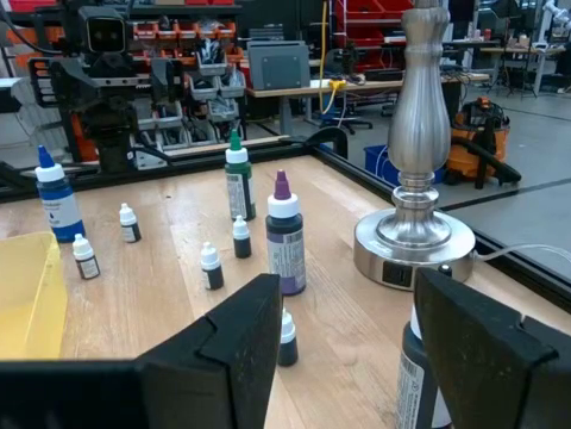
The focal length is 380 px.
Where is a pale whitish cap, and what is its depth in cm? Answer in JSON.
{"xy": [240, 225], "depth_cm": 42.0}
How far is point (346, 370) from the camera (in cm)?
28.2
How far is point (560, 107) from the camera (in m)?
4.872
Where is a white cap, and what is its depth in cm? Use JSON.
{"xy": [211, 262], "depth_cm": 37.2}
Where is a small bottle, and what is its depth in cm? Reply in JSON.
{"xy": [89, 272], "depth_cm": 40.1}
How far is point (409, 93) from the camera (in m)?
0.338
